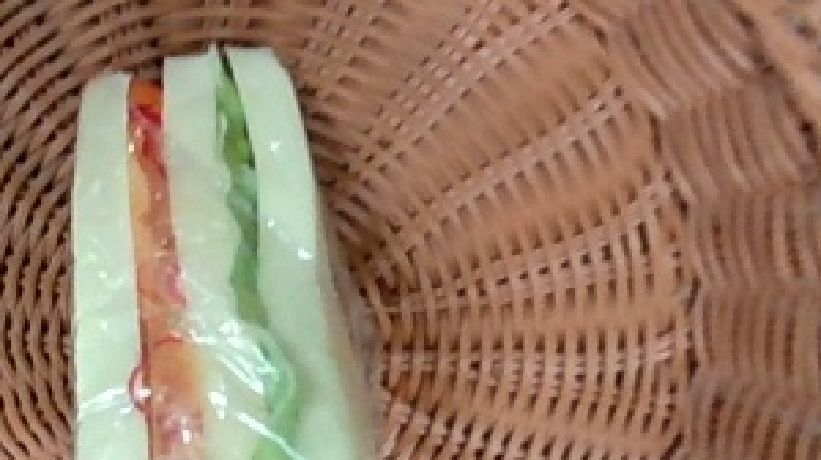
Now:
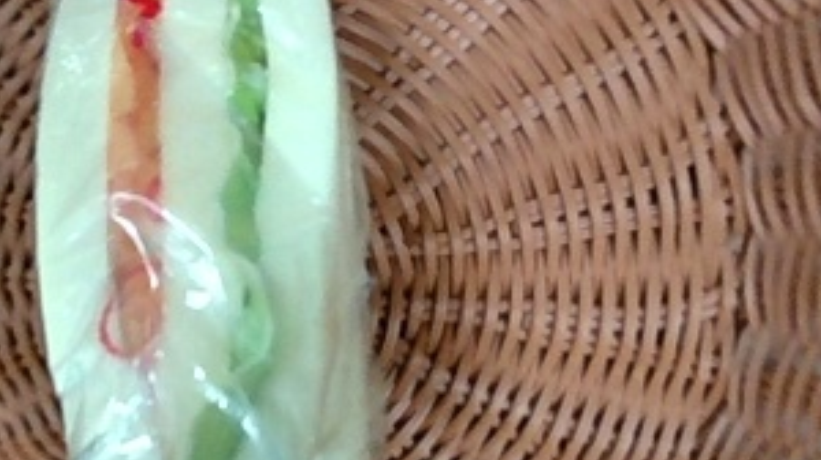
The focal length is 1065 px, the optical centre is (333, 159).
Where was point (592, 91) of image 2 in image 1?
[547, 160]
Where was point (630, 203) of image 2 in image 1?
[586, 260]
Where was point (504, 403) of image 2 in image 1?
[480, 443]
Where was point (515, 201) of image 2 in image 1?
[481, 261]
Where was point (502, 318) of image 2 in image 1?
[473, 367]
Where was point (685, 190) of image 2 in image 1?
[635, 246]
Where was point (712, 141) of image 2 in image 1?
[659, 201]
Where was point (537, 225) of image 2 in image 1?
[502, 283]
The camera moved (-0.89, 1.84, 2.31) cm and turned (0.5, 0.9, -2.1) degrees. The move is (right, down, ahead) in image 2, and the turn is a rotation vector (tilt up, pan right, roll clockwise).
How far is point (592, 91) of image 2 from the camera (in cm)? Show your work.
Match in image 1: (547, 160)
Lens distortion: small
With the camera's turn undone = (547, 160) rotated by (-0.5, -0.9, 2.1) degrees = (529, 177)
Parallax in y = 177 - 91 = 86 px
Pixels from centre = 177 - 159 = 18 px
Depth = (focal length × move down - pixels from centre × move ahead) / parallax = (1065 × 1.84 - 18 × 2.31) / 86 = (1959.6 - 41.58) / 86 = 1918.02 / 86 = 22.3 cm
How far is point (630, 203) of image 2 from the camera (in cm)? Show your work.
Match in image 1: (586, 260)
Lens distortion: small
With the camera's turn undone = (586, 260) rotated by (-0.5, -0.9, 2.1) degrees = (565, 278)
Parallax in y = 278 - 203 = 75 px
Pixels from centre = 278 - 159 = 119 px
Depth = (focal length × move down - pixels from centre × move ahead) / parallax = (1065 × 1.84 - 119 × 2.31) / 75 = (1959.6 - 274.89) / 75 = 1684.71 / 75 = 22.5 cm
